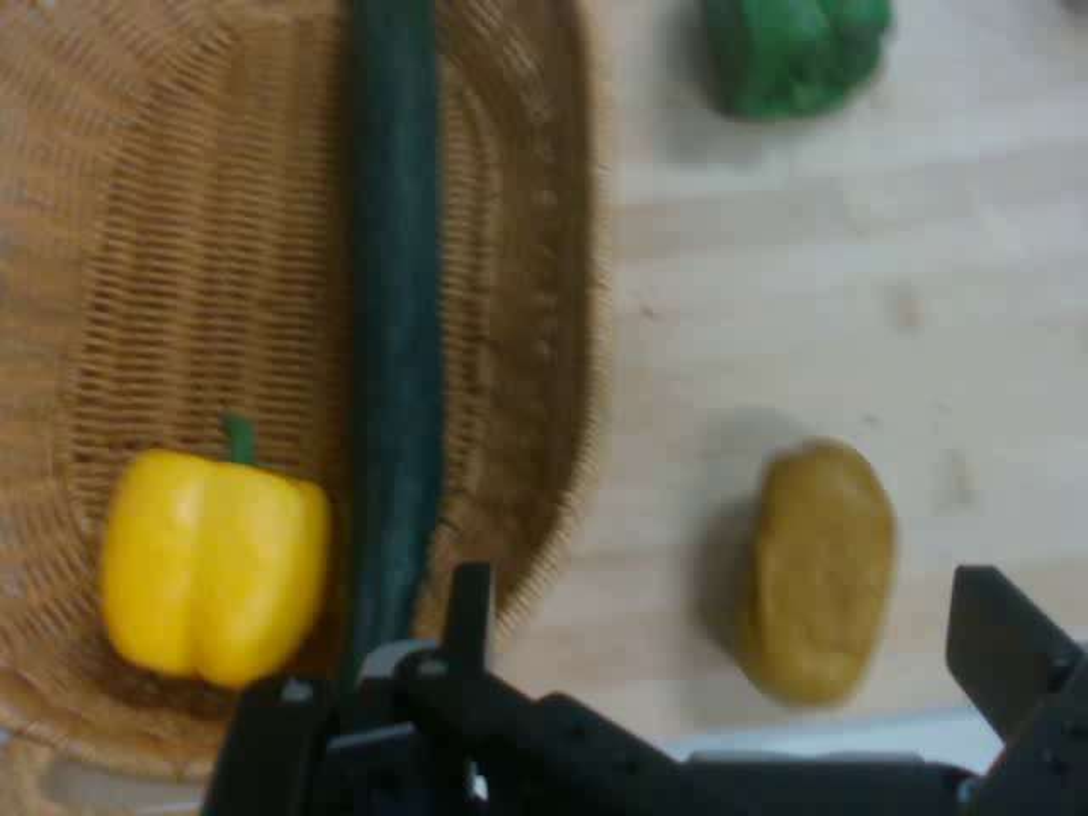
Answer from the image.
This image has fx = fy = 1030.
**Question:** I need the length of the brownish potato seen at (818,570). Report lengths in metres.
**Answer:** About 0.092m

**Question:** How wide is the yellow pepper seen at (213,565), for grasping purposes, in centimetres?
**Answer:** About 7.4cm

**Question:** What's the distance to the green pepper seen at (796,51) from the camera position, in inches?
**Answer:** About 15.7in

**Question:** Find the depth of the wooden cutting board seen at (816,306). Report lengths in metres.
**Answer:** About 0.422m

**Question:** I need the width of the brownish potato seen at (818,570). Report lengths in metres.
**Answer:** About 0.050m

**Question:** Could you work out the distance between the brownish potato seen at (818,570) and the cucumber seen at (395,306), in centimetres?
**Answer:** About 17.6cm

